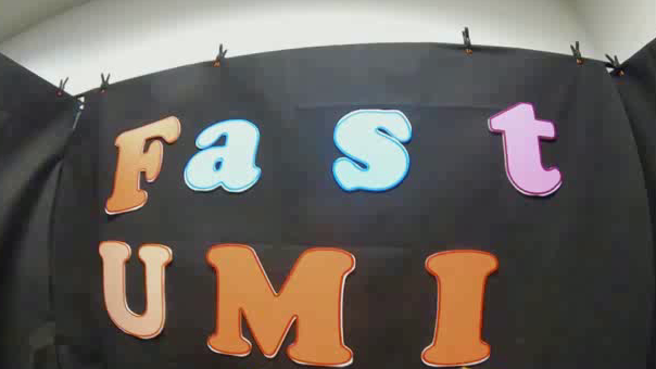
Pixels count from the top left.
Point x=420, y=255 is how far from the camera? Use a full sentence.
The range from the camera to point x=420, y=255 is 69.0 cm.

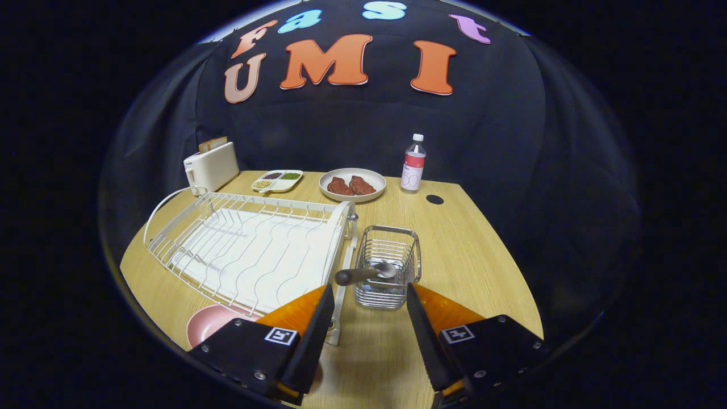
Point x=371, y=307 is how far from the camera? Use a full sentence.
The range from the camera to point x=371, y=307 is 21.1 cm.

